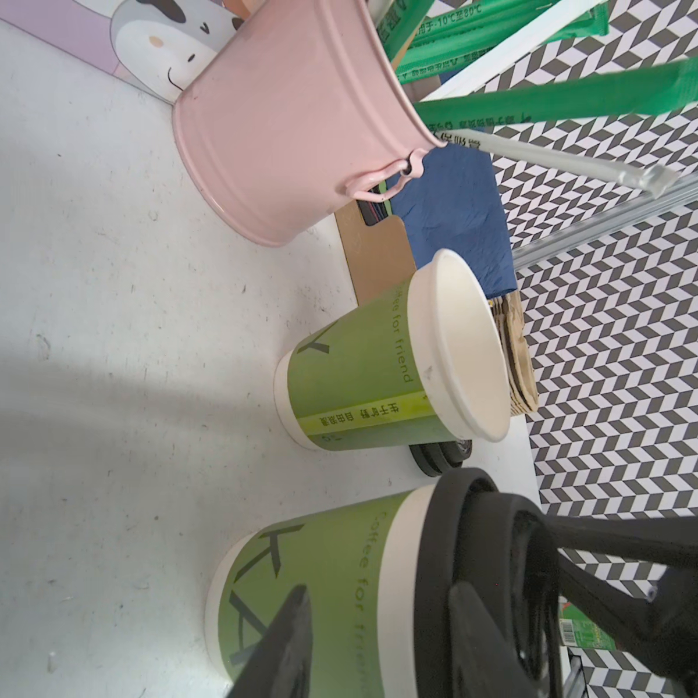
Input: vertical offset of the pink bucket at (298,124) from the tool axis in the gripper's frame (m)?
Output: up 0.104 metres
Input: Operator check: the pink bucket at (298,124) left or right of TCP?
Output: left
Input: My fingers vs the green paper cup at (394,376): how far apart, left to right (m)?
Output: right 0.016 metres
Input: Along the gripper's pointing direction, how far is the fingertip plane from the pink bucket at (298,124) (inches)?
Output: about 6.0 inches
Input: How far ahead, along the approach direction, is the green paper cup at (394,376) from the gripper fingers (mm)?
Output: about 103 millimetres
